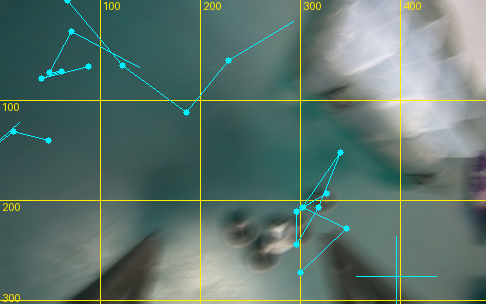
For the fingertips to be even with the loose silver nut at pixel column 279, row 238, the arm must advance 54 mm.
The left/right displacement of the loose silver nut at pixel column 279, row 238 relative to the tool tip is 41 mm right.
